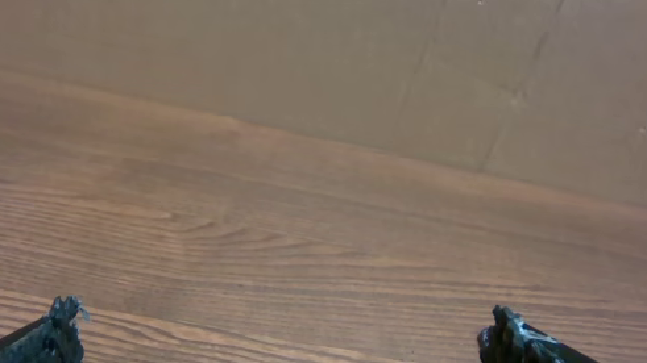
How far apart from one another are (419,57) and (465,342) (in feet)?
1.247

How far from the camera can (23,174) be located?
380 mm

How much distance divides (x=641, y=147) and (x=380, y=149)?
14.92 inches

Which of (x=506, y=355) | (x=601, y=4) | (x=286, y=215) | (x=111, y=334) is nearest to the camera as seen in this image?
(x=506, y=355)

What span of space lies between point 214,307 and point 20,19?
1.664 feet

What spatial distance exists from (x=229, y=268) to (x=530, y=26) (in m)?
0.492

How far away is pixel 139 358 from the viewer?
256mm

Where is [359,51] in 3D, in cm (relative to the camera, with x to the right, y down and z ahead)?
(4.6, -17.3, 57.8)

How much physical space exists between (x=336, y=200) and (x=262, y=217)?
0.099 m

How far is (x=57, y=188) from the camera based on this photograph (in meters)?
0.374

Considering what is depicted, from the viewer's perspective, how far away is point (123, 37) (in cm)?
55.5

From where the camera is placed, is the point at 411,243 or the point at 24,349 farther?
the point at 411,243

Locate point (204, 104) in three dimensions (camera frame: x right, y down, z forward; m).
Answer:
(-0.171, -0.111, 0.604)

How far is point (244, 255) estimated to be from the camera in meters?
0.364

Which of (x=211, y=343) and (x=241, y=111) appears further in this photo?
(x=241, y=111)

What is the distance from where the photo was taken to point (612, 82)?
610mm

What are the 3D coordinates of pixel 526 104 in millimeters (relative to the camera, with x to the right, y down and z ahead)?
(282, -108, 621)

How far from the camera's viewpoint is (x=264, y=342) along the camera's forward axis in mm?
293

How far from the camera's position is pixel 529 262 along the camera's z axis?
47.3cm

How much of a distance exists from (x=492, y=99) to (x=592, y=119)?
14.9 centimetres

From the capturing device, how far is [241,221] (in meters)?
0.404

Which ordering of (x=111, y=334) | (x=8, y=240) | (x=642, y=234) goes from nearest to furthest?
1. (x=111, y=334)
2. (x=8, y=240)
3. (x=642, y=234)

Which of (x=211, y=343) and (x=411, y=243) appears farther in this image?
(x=411, y=243)
